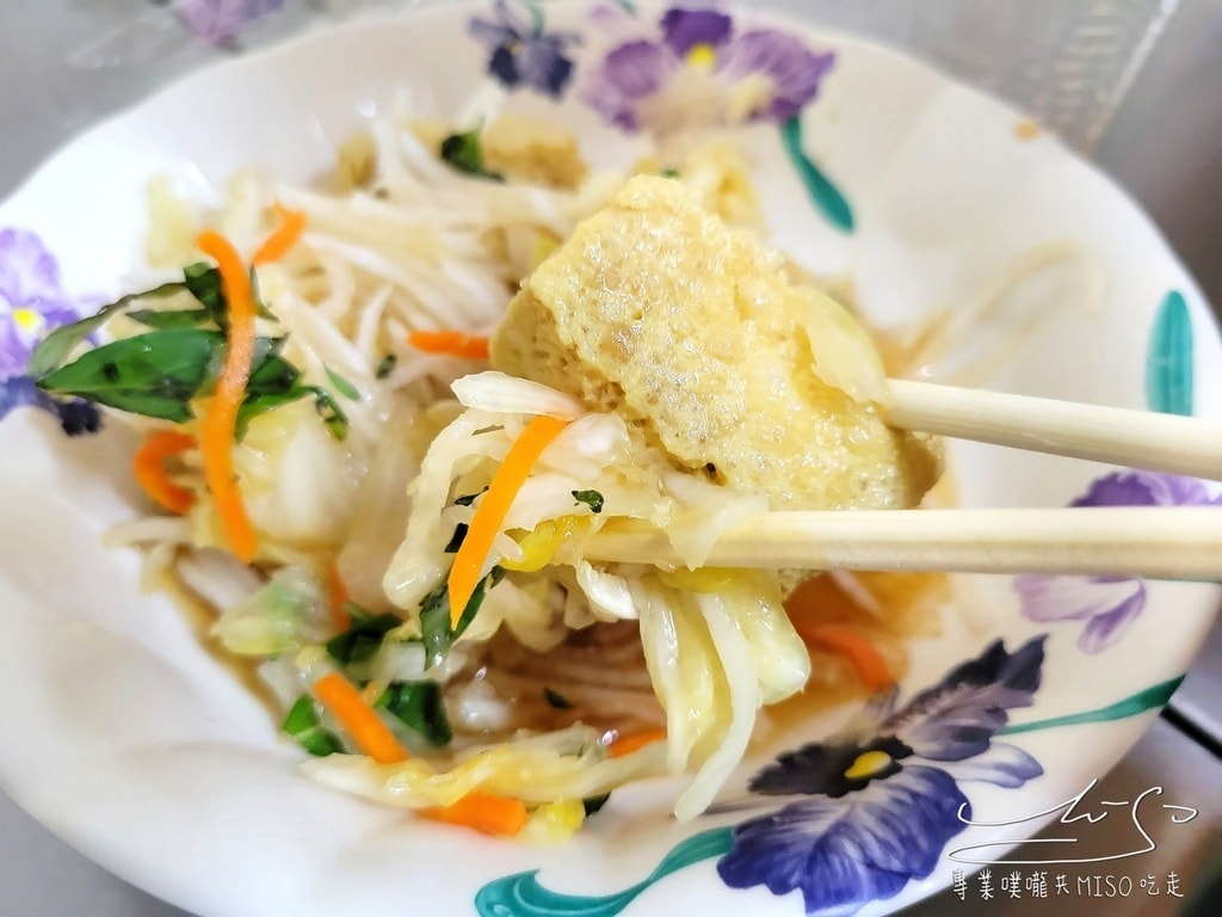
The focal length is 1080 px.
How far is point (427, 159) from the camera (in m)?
0.20
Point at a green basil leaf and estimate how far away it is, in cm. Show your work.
Location: (141, 373)
Endpoints: (41, 386), (211, 363)
Span in the image = √((211 − 41)² + (386 − 363)²) = 172 px
Real span ≈ 2.3 cm
Distance = focal length × real span / span in the image = 1080 × 2.3 / 172 = 14.4 cm
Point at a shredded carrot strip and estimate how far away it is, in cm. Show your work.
Location: (230, 397)
Endpoints: (227, 240), (245, 562)
Span in the image = √((245 − 227)² + (562 − 240)²) = 323 px
Real span ≈ 4.5 cm
Distance = focal length × real span / span in the image = 1080 × 4.5 / 323 = 15.0 cm
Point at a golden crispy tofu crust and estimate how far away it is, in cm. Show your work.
Location: (715, 356)
Endpoints: (550, 257), (931, 485)
Span in the image = √((931 − 550)² + (485 − 257)²) = 444 px
Real span ≈ 5.5 cm
Distance = focal length × real span / span in the image = 1080 × 5.5 / 444 = 13.4 cm
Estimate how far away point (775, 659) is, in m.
0.14
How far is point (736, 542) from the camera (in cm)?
12.7
